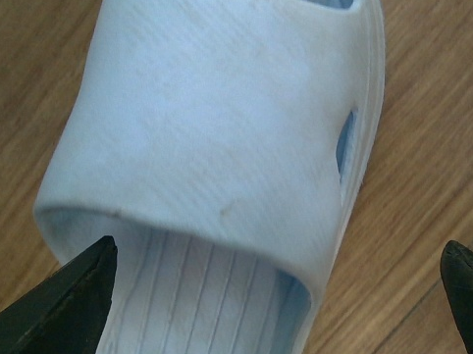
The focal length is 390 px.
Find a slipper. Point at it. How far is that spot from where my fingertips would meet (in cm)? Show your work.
Where the fingertips would meet: at (278, 251), depth ≈ 10.0 cm
Slipper: at (217, 120), depth ≈ 9.4 cm
Ahead = object depth − fingertip depth = 9.4 − 10.0 = -0.6 cm
Right of the fingertips ≈ -1.5 cm
Down from the fingertips ≈ -3.3 cm
Straight-line distance = √(ahead² + right² + down²) = √((-0.6)² + (-1.5)² + (-3.3)²) = 3.7 cm
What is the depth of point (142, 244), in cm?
13.6
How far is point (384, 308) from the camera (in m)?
0.14
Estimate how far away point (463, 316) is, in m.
0.09
